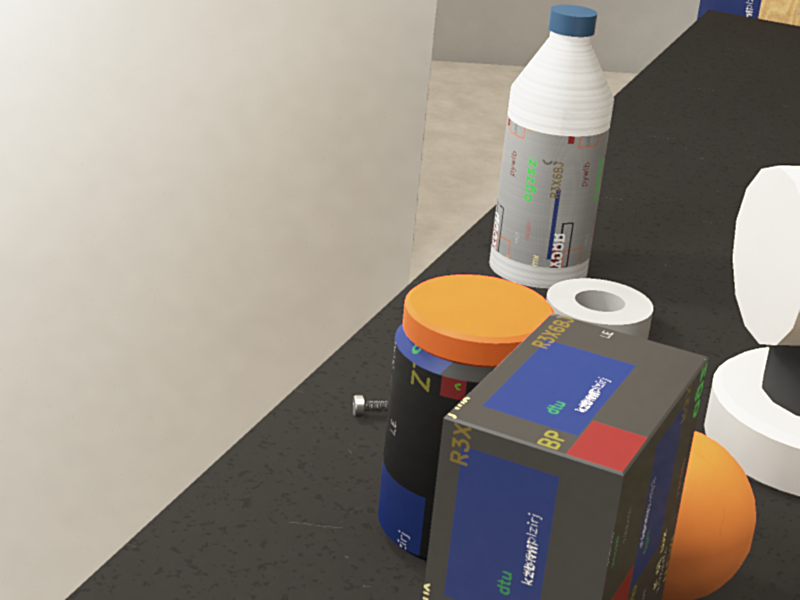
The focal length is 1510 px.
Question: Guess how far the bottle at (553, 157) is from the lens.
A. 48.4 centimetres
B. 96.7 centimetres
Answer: B

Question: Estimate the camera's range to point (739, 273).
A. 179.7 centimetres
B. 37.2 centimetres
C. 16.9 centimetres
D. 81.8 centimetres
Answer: D

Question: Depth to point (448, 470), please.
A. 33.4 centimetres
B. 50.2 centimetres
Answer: B

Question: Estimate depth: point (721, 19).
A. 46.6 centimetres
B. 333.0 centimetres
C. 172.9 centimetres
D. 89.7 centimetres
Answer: C

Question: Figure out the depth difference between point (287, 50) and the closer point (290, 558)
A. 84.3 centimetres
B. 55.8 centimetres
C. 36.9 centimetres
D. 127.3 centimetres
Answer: A

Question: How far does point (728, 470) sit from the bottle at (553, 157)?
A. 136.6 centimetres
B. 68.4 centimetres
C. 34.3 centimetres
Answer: C

